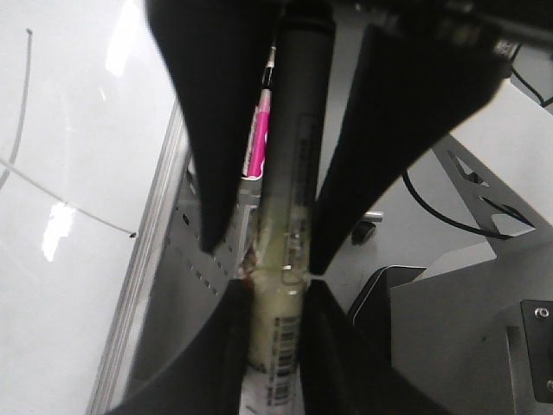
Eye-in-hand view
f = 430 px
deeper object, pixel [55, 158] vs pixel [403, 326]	Pixel [403, 326].
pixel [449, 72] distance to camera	7 centimeters.
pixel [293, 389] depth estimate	11 centimeters.
